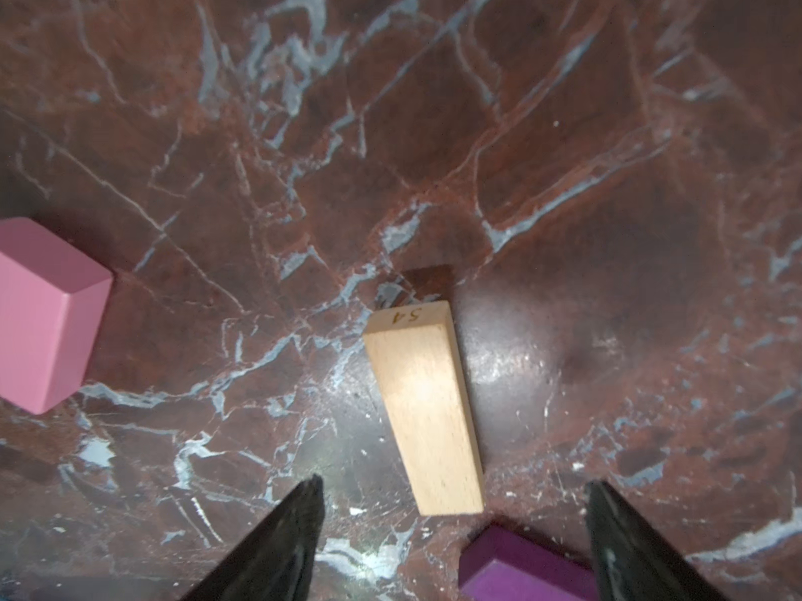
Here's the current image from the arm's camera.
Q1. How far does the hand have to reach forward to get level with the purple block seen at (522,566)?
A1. Around 1.7 cm forward.

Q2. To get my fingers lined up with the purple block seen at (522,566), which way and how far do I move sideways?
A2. 2.9 cm right to line up with the purple block seen at (522,566).

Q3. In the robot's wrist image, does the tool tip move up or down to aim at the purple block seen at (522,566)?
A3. Shift down, then it points at the purple block seen at (522,566).

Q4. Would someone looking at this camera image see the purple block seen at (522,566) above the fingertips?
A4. No.

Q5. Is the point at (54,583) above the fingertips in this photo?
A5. No.

